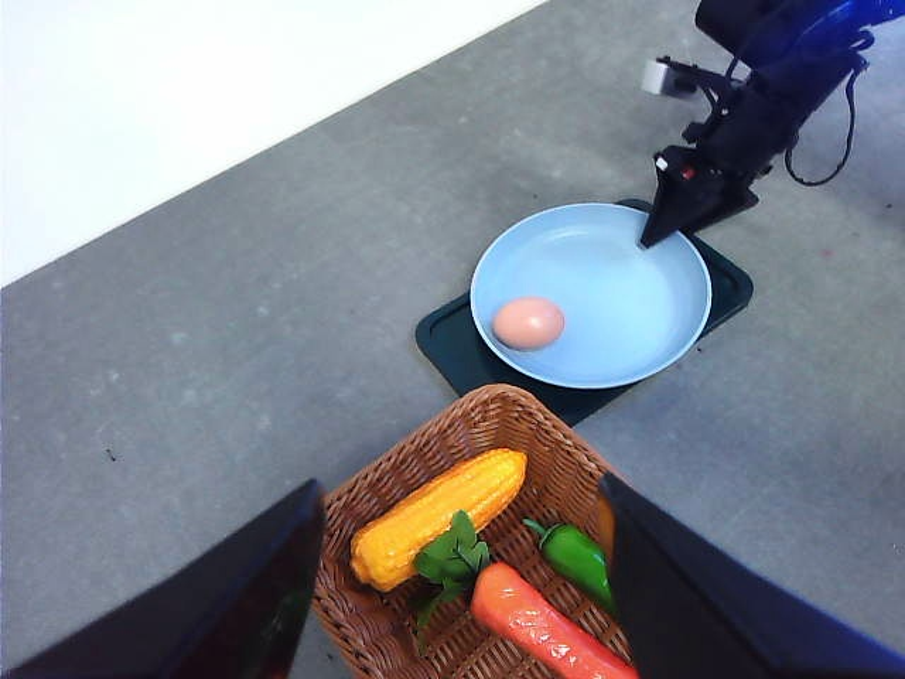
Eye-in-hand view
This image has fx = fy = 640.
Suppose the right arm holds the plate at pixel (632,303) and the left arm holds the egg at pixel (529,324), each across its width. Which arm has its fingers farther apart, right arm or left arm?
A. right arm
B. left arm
A.
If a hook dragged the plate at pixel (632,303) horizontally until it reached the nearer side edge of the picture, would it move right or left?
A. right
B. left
A.
